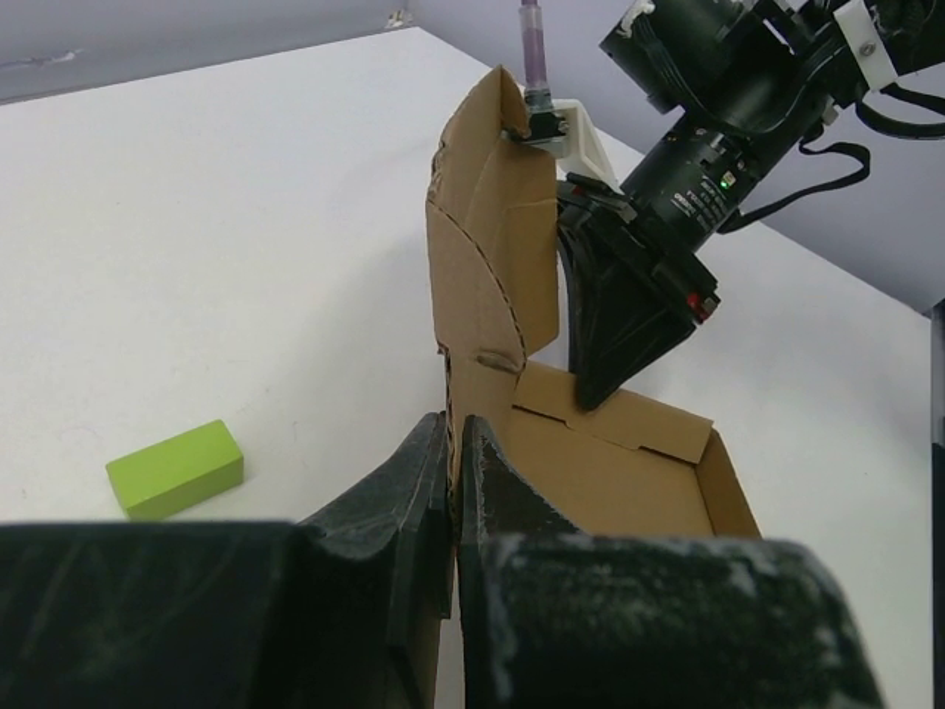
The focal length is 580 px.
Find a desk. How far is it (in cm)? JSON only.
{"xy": [222, 222], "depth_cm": 39.7}
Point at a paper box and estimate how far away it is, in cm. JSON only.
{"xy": [620, 479], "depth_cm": 33.7}
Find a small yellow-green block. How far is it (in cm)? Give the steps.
Pixel: (176, 467)
Edges: (165, 441), (191, 505)
Span in the image = √((191 - 165)² + (505 - 441)²) = 69 px
Actual span ≈ 3.1 cm
Depth = focal length · actual span / span in the image = 580 · 3.1 / 69 = 26.1 cm
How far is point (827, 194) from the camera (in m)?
0.63
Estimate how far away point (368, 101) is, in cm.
57.3
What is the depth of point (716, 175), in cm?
29.5
